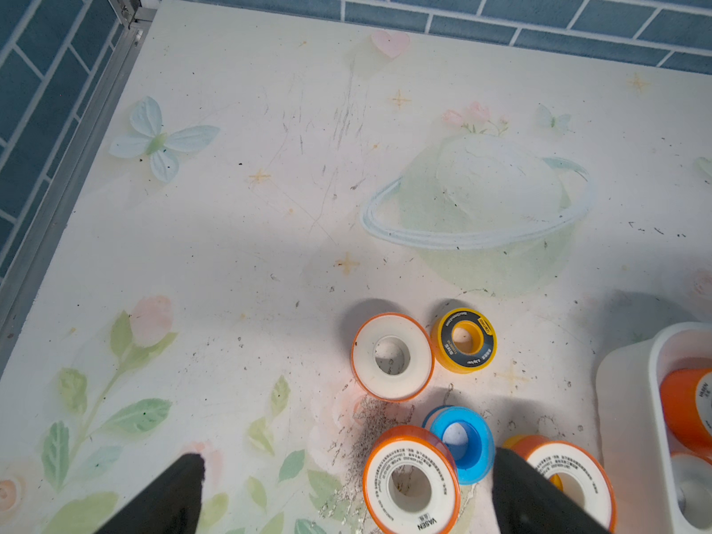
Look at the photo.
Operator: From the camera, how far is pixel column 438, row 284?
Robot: 308mm
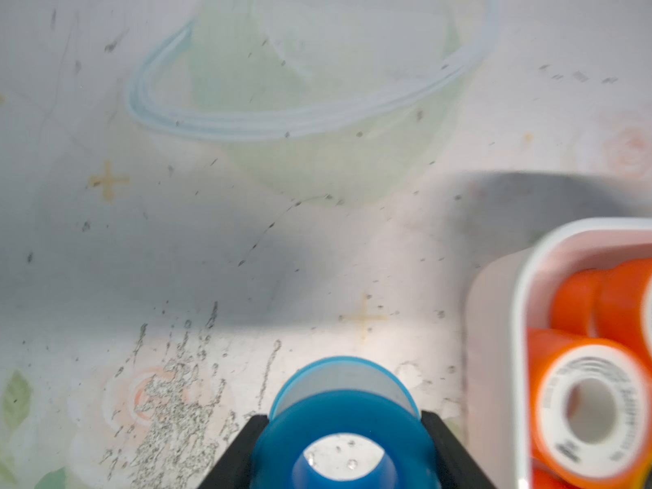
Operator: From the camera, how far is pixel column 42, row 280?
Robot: 176mm
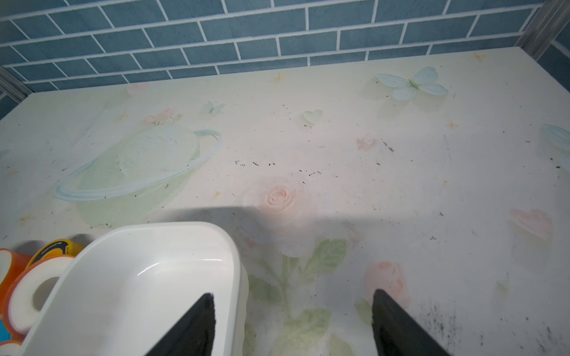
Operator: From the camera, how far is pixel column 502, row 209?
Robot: 229mm
